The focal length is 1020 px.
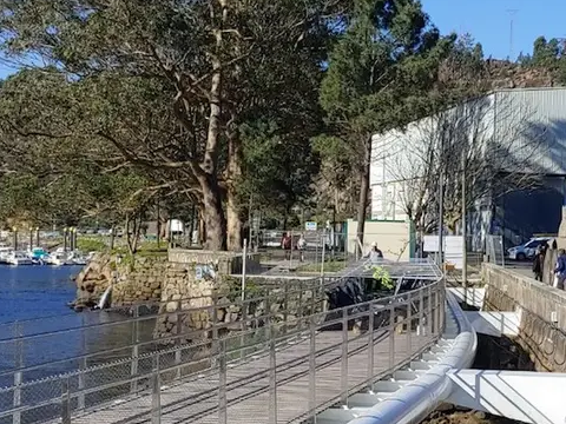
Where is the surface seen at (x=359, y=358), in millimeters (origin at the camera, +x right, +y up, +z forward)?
(1013, -1955, 13516)

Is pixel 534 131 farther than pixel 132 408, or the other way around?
pixel 534 131

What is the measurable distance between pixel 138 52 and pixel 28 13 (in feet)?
15.5

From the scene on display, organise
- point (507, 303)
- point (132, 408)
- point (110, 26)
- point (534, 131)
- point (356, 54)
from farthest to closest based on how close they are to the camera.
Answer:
point (534, 131) > point (356, 54) > point (110, 26) > point (507, 303) > point (132, 408)

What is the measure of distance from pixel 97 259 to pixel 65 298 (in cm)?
476

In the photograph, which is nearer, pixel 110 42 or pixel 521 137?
pixel 110 42

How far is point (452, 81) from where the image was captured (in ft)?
179

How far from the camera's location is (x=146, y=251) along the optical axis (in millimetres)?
67667

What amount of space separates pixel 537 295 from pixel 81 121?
66.6 ft

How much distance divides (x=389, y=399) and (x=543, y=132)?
42820mm

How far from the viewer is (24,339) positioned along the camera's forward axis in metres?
10.1

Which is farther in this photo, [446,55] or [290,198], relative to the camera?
[290,198]

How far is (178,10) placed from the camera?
36.2 m

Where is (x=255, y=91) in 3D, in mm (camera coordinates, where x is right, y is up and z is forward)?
(-1056, 4611, 39220)

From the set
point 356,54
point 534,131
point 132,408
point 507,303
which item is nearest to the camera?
point 132,408

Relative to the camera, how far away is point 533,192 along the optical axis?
52808mm

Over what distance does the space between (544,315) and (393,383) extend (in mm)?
7627

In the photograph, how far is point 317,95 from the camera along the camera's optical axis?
44.7 metres

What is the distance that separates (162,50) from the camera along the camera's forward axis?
36.4 metres

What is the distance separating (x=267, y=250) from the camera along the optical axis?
62042 mm

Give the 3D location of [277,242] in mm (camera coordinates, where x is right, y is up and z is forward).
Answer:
(-392, -2238, 75798)

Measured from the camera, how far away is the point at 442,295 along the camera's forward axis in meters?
17.9

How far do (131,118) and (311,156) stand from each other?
15095 mm
